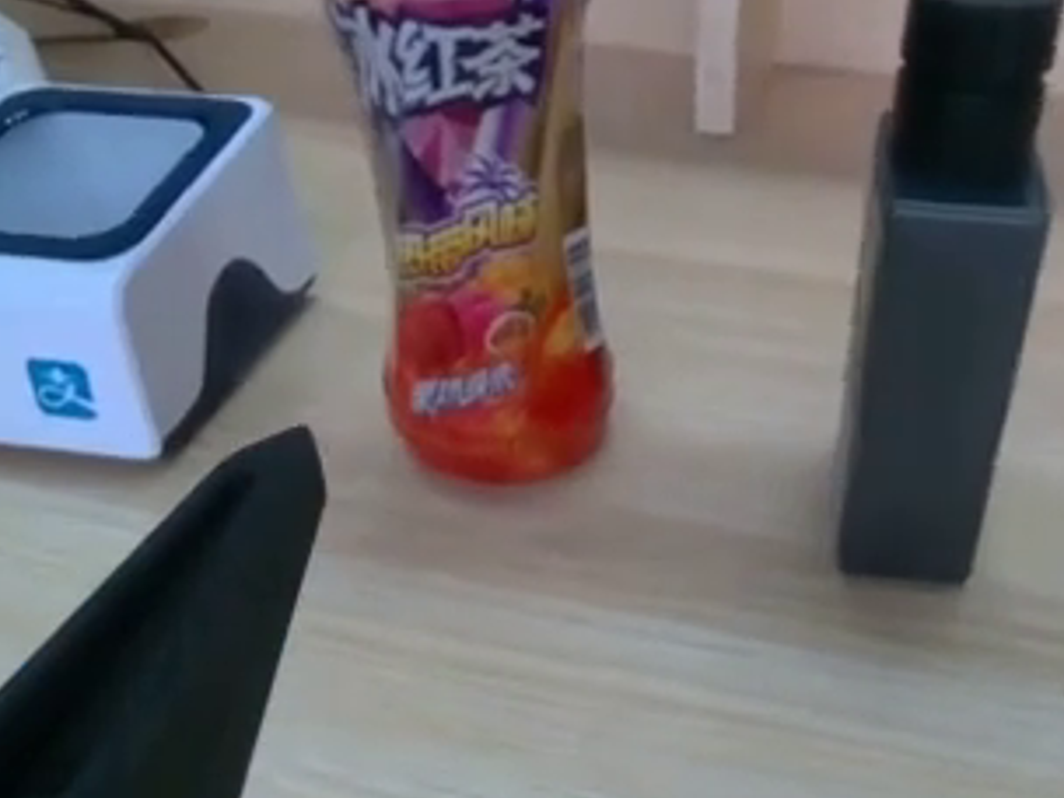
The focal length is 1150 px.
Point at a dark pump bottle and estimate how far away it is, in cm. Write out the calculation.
Pixel: (960, 194)
Edge pixels: (865, 256), (1039, 279)
Span in pixels = √((1039 - 865)² + (279 - 256)²) = 176 px
True span ≈ 3.6 cm
Depth = focal length · true span / span in pixels = 1150 · 3.6 / 176 = 23.5 cm
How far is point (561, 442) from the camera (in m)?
0.32
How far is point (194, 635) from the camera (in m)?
0.09
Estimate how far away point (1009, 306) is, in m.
0.24
